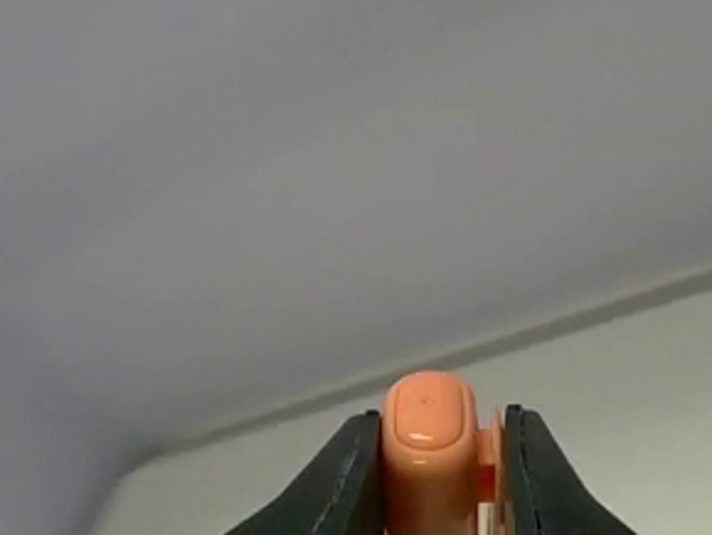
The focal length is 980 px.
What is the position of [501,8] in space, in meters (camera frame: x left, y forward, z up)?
(-0.088, 0.588, 0.156)

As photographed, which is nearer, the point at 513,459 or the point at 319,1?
the point at 513,459

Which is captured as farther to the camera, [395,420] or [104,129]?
[104,129]

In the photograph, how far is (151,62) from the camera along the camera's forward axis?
68.2 cm

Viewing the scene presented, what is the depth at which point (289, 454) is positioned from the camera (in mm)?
840

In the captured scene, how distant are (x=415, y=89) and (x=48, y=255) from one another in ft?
1.196

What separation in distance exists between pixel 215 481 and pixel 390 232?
307mm

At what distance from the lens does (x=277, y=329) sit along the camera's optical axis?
32.58 inches

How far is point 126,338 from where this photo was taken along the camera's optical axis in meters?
0.886

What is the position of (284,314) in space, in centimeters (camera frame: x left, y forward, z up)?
(5.7, 81.4, -3.9)

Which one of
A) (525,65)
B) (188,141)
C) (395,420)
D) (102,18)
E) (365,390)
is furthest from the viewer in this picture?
(365,390)

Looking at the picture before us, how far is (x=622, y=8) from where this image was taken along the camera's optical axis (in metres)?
0.568

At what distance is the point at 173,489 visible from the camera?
926 millimetres

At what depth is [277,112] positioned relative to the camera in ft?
2.241

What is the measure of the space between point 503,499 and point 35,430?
0.885 metres

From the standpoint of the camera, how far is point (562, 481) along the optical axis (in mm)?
110

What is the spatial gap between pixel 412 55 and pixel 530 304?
8.68 inches

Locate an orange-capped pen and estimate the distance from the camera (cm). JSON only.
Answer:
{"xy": [429, 504], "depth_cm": 14.2}
